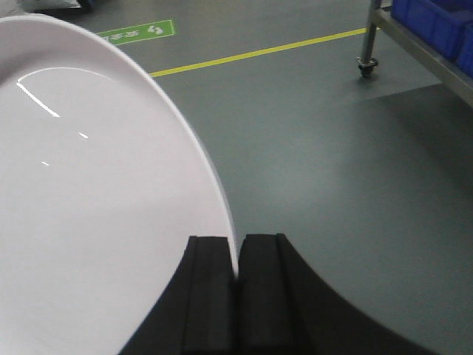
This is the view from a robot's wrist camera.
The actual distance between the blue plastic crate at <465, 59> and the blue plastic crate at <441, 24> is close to 6.8 inches.
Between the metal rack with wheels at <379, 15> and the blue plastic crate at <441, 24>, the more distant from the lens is the metal rack with wheels.
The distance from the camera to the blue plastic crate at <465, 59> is 51.4 inches.
